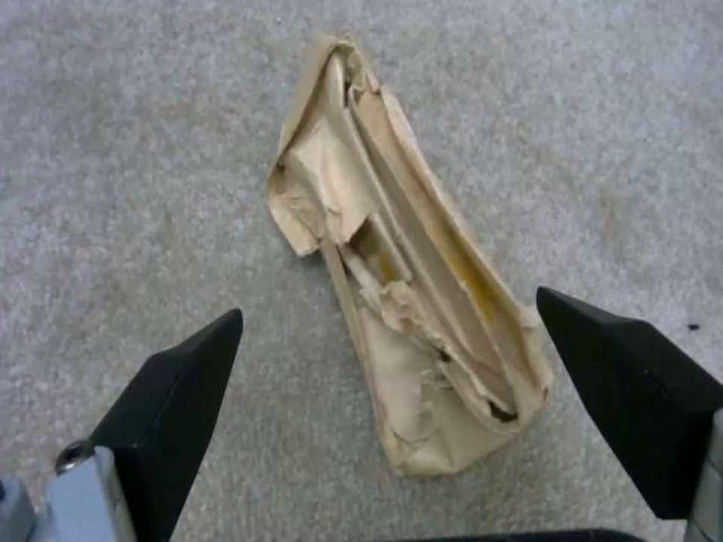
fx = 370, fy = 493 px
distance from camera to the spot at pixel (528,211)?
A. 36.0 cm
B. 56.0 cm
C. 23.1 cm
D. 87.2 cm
C. 23.1 cm
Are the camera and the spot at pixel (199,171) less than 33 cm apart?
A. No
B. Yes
B. Yes
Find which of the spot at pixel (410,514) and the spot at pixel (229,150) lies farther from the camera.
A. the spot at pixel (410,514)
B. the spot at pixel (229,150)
B. the spot at pixel (229,150)
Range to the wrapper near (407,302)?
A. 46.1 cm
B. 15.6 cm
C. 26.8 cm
B. 15.6 cm
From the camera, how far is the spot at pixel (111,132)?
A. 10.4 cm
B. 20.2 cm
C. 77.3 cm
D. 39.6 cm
B. 20.2 cm
